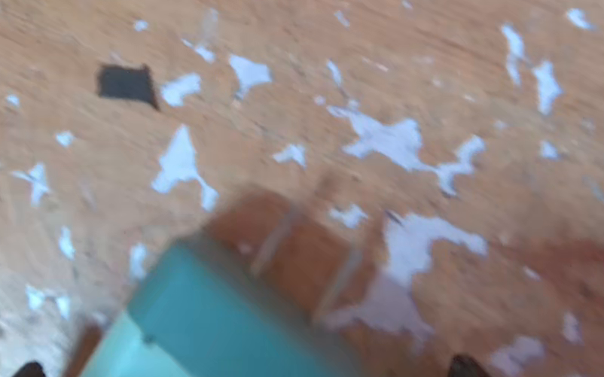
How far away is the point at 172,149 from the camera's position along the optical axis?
0.108 meters

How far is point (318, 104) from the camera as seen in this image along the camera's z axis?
11.0cm

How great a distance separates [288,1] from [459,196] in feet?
0.177

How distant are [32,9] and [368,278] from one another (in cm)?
9.4

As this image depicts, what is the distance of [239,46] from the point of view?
0.110m

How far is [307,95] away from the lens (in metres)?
0.110

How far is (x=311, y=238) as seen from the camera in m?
0.109

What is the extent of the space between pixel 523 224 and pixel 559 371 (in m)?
0.026

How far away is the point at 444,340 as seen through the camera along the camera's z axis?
110mm

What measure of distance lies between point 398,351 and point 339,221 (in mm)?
26

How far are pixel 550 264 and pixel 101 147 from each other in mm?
96

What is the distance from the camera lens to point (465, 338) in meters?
0.110

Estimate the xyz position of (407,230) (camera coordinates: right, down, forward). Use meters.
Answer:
(0.021, 0.007, 0.111)

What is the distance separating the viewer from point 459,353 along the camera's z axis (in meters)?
0.110

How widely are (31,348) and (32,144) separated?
0.040m

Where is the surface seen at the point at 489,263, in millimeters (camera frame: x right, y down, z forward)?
(37, 13, 111)

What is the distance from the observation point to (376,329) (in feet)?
0.359

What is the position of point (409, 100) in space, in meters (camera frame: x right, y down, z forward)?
(0.023, -0.019, 0.111)
